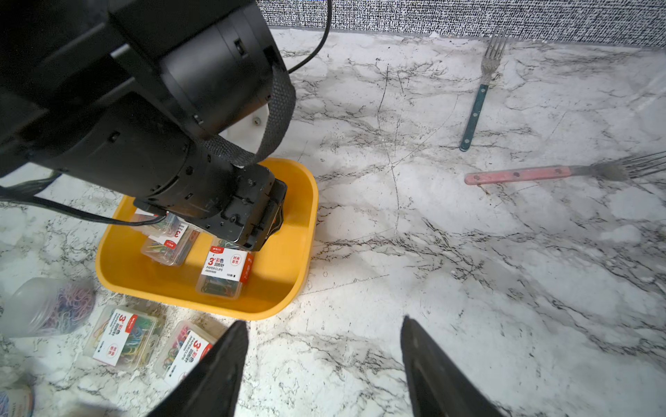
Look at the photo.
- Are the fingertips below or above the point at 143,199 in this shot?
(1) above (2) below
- 2
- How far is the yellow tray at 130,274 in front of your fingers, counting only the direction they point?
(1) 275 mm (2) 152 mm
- 2
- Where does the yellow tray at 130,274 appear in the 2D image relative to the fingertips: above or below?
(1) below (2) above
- 2
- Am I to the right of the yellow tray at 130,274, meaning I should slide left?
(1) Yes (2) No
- 1
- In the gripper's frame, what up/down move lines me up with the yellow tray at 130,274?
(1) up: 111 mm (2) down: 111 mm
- 2
